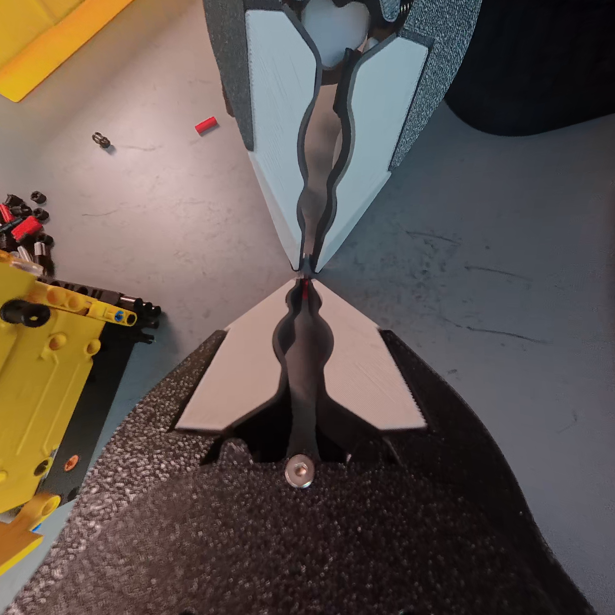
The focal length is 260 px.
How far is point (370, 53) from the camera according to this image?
0.302ft

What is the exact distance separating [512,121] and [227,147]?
0.628ft

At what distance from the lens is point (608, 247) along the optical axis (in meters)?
0.156

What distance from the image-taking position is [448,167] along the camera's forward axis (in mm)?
174

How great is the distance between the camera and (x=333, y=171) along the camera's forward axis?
0.124 metres

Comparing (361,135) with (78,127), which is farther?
(78,127)

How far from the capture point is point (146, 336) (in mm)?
139

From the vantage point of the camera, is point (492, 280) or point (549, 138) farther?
point (549, 138)

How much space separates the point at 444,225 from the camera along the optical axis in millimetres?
164

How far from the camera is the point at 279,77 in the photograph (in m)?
0.095

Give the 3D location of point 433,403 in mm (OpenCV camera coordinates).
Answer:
(34, 26, 70)

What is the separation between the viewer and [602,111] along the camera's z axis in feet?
0.565

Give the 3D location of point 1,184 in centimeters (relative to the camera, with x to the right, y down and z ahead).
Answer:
(-21.5, -8.6, 18.1)

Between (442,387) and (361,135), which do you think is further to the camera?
(361,135)

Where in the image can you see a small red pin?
(305, 290)

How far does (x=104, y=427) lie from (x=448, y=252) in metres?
0.222

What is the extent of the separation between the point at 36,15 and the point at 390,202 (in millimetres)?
264

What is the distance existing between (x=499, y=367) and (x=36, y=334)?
210mm
